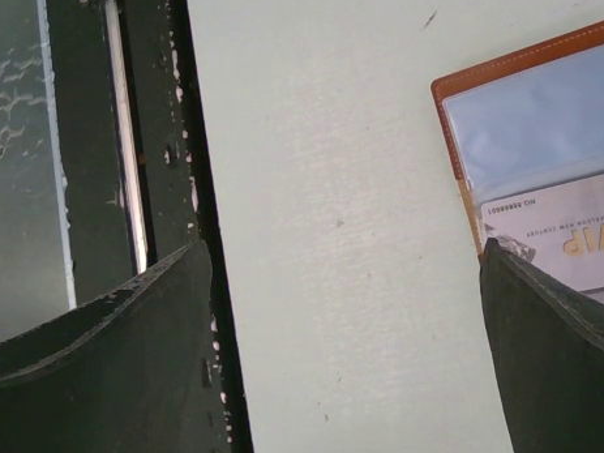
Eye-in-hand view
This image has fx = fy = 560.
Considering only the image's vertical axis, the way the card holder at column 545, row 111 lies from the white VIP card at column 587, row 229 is up.
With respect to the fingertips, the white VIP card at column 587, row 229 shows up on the right side of the frame.
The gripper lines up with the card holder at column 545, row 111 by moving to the right.
